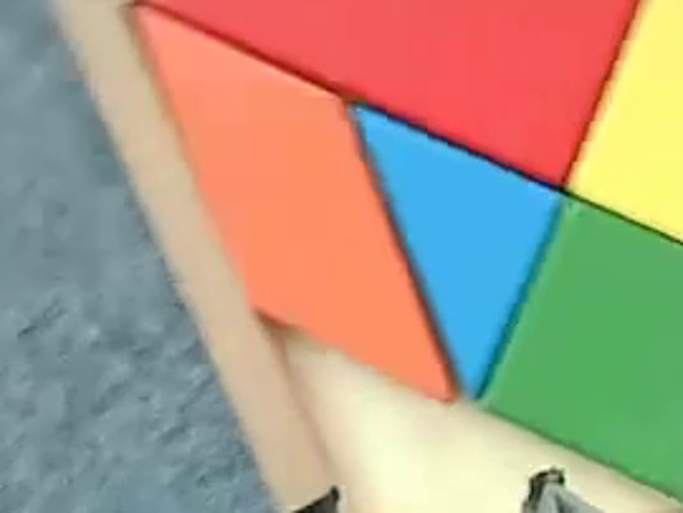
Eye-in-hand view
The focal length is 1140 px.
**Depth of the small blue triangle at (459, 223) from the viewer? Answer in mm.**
It's 169 millimetres away.

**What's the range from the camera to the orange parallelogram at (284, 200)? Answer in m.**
The camera is 0.175 metres from the orange parallelogram at (284, 200).

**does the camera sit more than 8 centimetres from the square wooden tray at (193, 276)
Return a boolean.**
true

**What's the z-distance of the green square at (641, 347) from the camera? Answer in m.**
That's 0.164 metres.

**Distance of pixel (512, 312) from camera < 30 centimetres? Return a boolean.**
true

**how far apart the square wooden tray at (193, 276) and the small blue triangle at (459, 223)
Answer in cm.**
About 4.3 centimetres apart.

